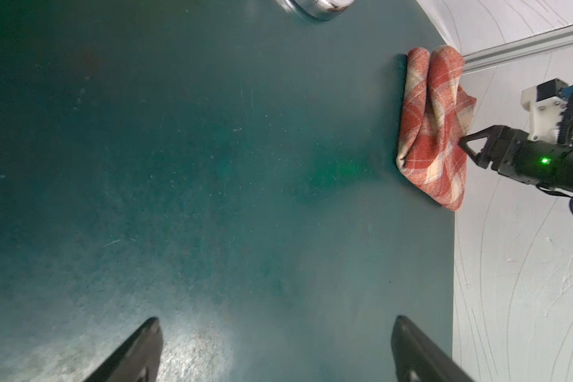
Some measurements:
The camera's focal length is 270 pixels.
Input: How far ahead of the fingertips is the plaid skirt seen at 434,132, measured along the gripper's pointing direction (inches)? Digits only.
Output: 13.0
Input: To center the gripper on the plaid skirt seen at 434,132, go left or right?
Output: right
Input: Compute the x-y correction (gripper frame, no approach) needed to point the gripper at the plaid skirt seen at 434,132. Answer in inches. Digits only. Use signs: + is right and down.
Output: [9.2, 1.2]
